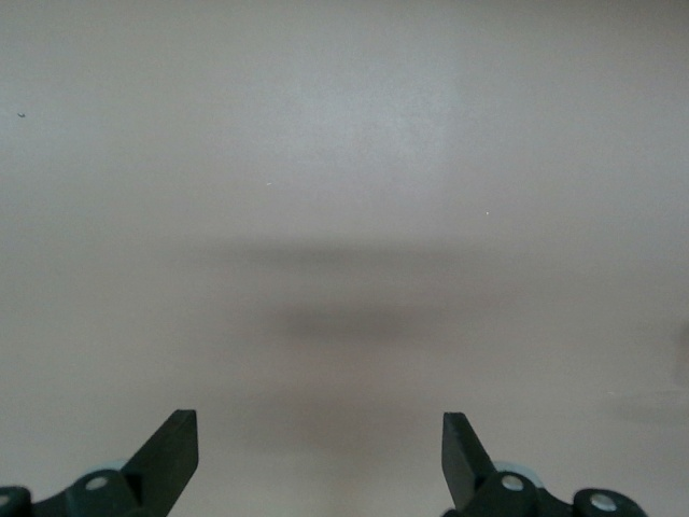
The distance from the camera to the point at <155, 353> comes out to 57 cm.
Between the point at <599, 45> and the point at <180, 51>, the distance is 49 cm.
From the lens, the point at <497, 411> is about 58 cm away.
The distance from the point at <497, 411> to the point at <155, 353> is 48 cm.
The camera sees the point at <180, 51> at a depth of 49 cm.
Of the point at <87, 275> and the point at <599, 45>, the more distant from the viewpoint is the point at <87, 275>.
